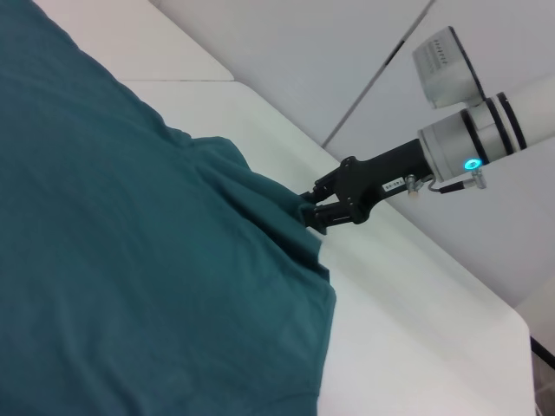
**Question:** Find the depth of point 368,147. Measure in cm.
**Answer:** Maybe 82.2 centimeters.

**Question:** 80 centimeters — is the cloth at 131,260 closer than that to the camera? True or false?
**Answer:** True

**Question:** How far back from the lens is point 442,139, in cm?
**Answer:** 47.5 centimeters from the camera.

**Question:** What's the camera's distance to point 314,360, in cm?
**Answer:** 41.2 centimeters or so.

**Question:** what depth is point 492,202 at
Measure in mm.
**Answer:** I'd say 761 millimeters.

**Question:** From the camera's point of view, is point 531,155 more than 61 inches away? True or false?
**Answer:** False

